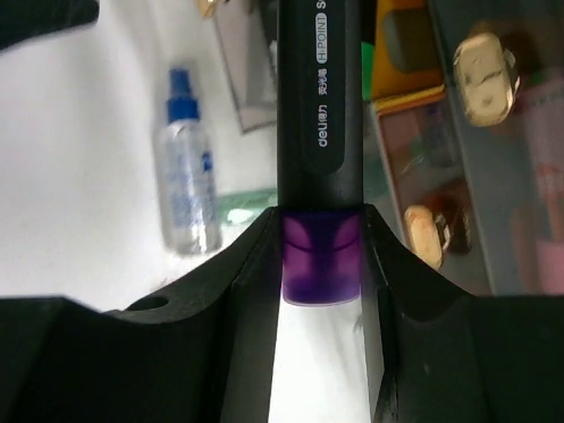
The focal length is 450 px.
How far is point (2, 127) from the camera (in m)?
0.270
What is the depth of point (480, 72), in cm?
20.0
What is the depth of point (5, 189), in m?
0.269
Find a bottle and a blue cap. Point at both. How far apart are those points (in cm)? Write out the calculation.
Bottle: at (191, 202), depth ≈ 29.7 cm
Blue cap: at (183, 108), depth ≈ 30.1 cm
Difference across the image ≈ 6.3 cm
Depth difference = 30.1 - 29.7 = 0.4 cm
Distance = √(difference across the image² + depth difference²) = √(6.3² + 0.4²) = 6.3 cm
